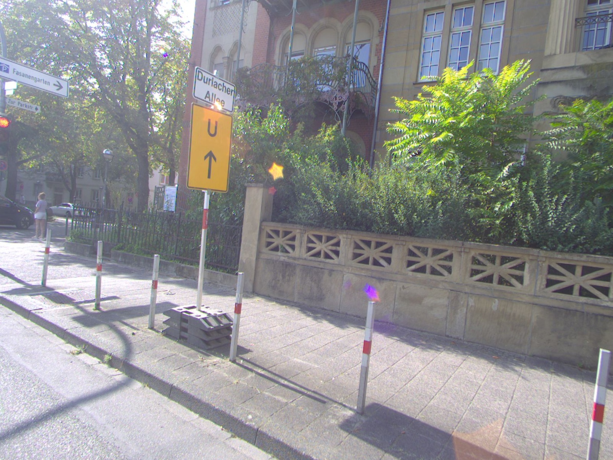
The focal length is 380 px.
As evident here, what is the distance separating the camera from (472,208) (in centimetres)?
597

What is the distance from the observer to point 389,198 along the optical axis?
6.13 metres

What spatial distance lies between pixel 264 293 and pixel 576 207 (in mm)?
5170

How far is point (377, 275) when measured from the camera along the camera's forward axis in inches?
240

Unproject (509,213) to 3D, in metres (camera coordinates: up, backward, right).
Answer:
(0.24, -5.58, 3.00)

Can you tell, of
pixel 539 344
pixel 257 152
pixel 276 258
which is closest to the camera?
pixel 539 344

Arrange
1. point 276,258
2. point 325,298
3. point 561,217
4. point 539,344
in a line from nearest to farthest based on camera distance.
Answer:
point 539,344 < point 561,217 < point 325,298 < point 276,258

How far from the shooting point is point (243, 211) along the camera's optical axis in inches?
311

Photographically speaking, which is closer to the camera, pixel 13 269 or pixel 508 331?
pixel 508 331

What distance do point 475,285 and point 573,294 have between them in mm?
1390

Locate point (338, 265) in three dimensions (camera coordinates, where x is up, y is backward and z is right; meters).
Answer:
(-0.58, -6.47, 0.55)

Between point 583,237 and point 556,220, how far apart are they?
389mm

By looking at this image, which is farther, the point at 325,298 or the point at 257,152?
the point at 257,152

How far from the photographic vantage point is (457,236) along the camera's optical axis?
589cm

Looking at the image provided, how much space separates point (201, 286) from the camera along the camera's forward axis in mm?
7417

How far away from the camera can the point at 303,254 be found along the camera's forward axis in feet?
22.4

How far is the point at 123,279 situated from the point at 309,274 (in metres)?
3.92

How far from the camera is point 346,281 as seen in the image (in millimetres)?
6348

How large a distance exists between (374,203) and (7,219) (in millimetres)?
18439

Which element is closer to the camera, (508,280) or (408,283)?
(508,280)

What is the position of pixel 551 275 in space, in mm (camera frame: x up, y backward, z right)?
(-580, -4951, 3231)

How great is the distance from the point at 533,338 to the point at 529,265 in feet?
3.08

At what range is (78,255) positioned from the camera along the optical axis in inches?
404
